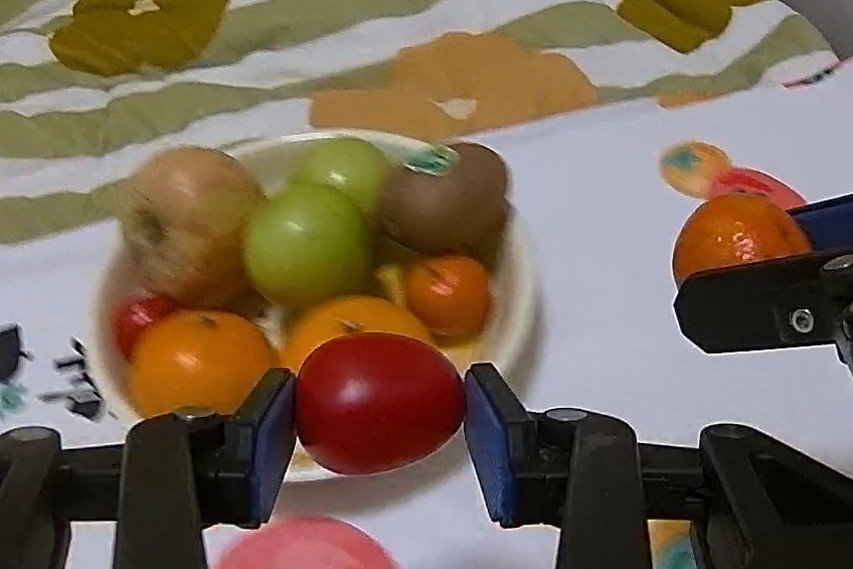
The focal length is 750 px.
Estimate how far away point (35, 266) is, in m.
0.398
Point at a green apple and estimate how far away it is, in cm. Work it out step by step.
Pixel: (308, 241)
Endpoints: (244, 262), (367, 225)
Size in the image = √((367 − 244)² + (262 − 225)²) = 128 px
Actual size ≈ 5.2 cm
Depth = focal length × actual size / size in the image = 750 × 5.2 / 128 = 30.5 cm
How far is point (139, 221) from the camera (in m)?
0.323
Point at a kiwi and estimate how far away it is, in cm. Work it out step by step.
Pixel: (443, 200)
Endpoints: (379, 198), (507, 198)
Size in the image = 507 − 379 = 128 px
Actual size ≈ 5.6 cm
Depth = focal length × actual size / size in the image = 750 × 5.6 / 128 = 32.8 cm
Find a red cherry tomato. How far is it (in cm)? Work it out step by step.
Pixel: (375, 400)
Endpoints: (380, 333), (380, 471)
Size in the image = 471 − 333 = 138 px
Actual size ≈ 2.8 cm
Depth = focal length × actual size / size in the image = 750 × 2.8 / 138 = 15.2 cm
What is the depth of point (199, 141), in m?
0.757
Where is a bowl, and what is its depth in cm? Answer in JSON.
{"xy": [504, 341], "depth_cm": 29.2}
